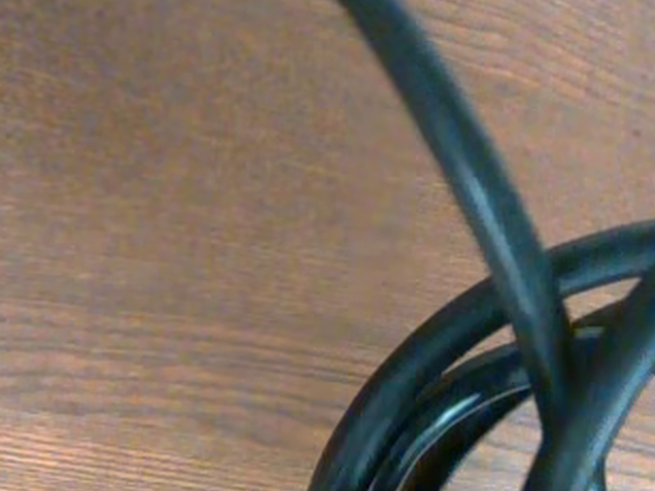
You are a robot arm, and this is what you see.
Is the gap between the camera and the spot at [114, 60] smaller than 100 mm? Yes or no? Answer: No.
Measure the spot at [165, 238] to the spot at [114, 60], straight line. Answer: The 3D distance between the spot at [165, 238] and the spot at [114, 60] comes to 68 mm.
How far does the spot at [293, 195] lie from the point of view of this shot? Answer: From the lens, the spot at [293, 195] is about 275 mm away.
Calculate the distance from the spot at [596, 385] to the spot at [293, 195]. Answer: The 3D distance between the spot at [596, 385] and the spot at [293, 195] comes to 202 mm.
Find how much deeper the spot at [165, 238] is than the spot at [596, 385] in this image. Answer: Measured from the camera, the spot at [165, 238] sits behind the spot at [596, 385] by 180 mm.
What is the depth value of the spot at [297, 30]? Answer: The camera's distance to the spot at [297, 30] comes out to 282 mm.
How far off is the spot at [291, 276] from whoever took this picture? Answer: Relative to the camera, the spot at [291, 276] sits at a depth of 272 mm.
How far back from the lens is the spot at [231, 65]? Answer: Measured from the camera, the spot at [231, 65] is 274 mm away.
